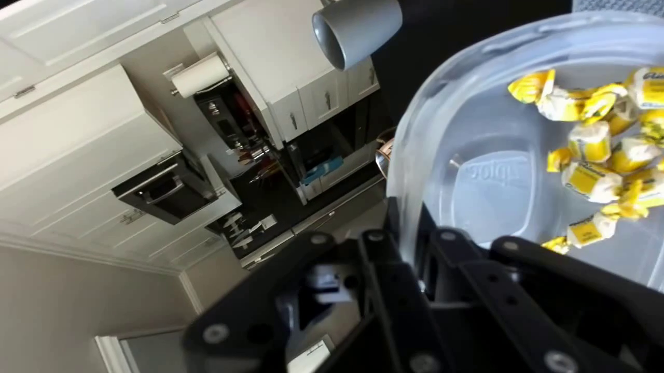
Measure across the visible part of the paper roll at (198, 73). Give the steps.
True size ≈ 12.5 cm
Edges: (193, 64), (206, 87)
Apparent size = √((206 - 193)² + (87 - 64)²) = 26 px
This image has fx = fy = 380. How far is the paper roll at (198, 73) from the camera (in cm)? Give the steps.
Distance from the camera = focal length · true size / apparent size = 380 · 12.5 / 26 = 182.7 cm
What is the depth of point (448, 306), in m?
0.10
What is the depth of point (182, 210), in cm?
222.7
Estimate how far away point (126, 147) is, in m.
1.67
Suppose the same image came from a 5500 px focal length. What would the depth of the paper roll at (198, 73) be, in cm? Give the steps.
Distance from the camera = focal length · true size / apparent size = 5500 · 12.5 / 26 = 2644.2 cm
